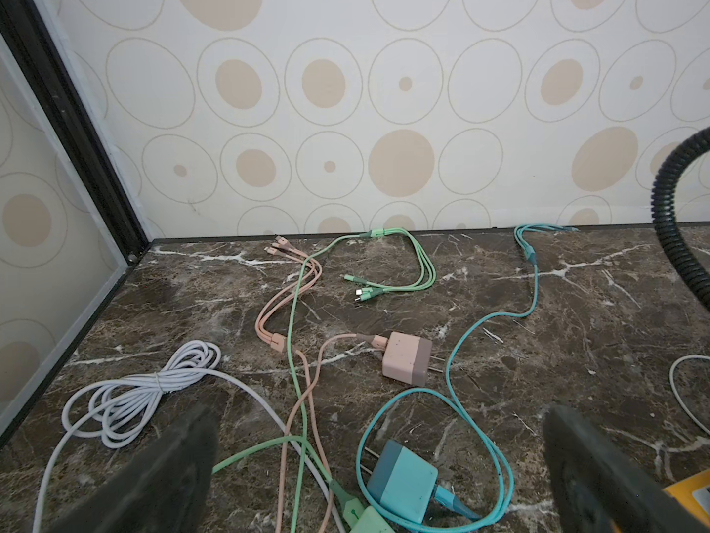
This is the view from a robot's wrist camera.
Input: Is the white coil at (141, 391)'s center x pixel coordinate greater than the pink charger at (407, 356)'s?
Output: no
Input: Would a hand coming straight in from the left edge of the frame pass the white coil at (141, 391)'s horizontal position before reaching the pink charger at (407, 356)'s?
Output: yes
